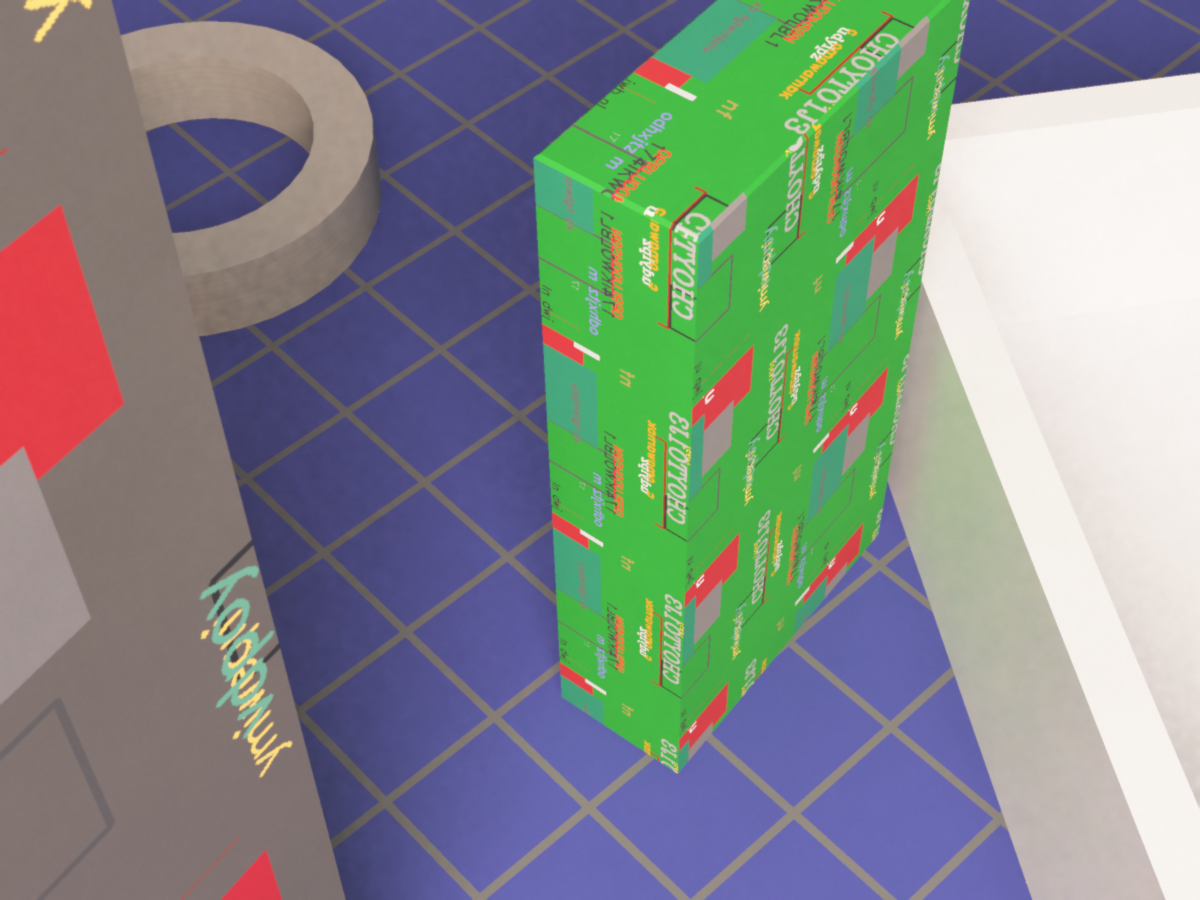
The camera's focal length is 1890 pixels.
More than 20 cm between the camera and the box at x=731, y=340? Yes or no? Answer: yes
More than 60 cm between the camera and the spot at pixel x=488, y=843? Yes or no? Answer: no
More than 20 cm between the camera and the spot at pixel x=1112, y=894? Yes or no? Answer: yes
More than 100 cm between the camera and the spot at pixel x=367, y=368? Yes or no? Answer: no
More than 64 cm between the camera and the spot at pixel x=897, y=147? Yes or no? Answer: no
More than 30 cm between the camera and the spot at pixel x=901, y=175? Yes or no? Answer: yes
